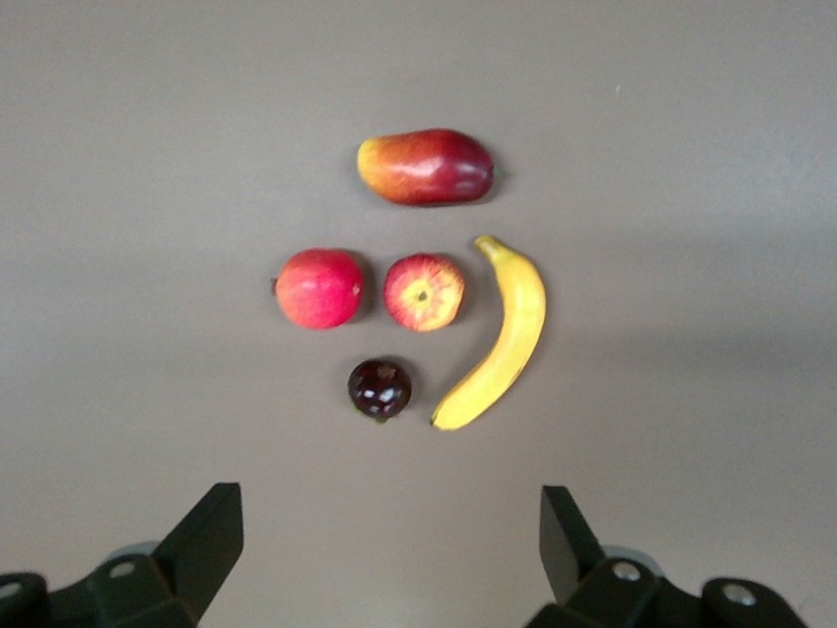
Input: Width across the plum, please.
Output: 58 mm
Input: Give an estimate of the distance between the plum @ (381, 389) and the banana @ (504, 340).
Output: 122 mm
